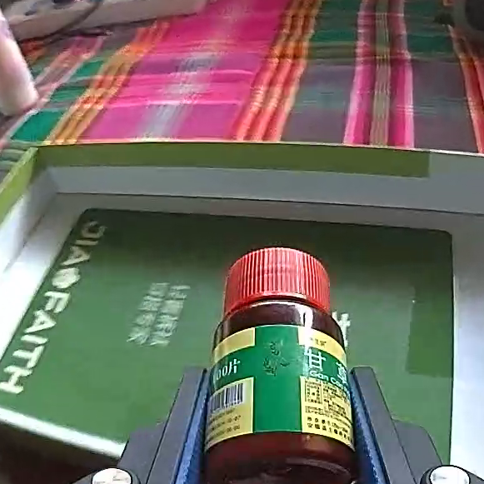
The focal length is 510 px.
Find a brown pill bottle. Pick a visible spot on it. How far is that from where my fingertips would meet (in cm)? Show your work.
Where the fingertips would meet: pixel (277, 395), depth ≈ 12.9 cm
Brown pill bottle: pixel (278, 392), depth ≈ 9.4 cm
Ahead = object depth − fingertip depth = 9.4 − 12.9 = -3.5 cm
Right of the fingertips ≈ 0.0 cm
Down from the fingertips ≈ -1.1 cm
Straight-line distance = √(ahead² + right² + down²) = √((-3.5)² + 0.0² + (-1.1)²) = 3.7 cm
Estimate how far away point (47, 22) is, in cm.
45.9
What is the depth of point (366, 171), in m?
0.22
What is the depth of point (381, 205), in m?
0.23
